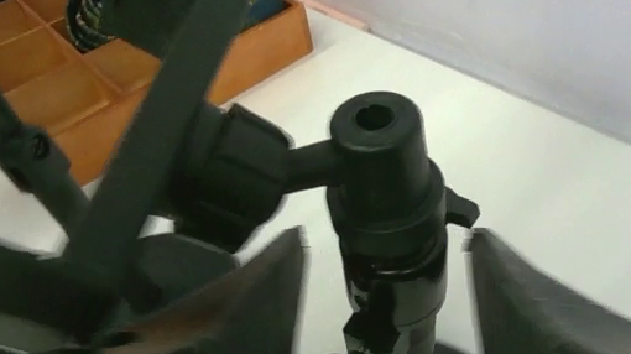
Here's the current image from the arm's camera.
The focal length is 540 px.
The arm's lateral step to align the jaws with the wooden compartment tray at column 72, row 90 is 0.272 metres left.
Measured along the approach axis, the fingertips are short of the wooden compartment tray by 0.263 metres.
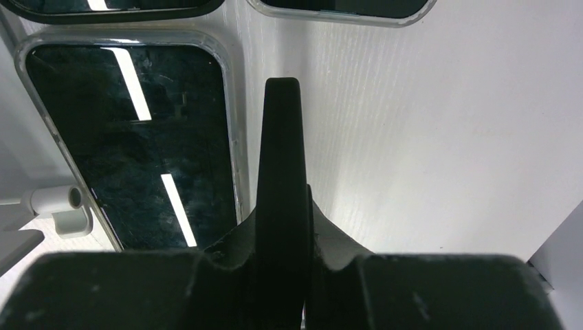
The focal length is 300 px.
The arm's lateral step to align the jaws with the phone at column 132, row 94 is 0.062 metres left.
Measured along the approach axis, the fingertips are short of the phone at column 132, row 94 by 0.016 metres.
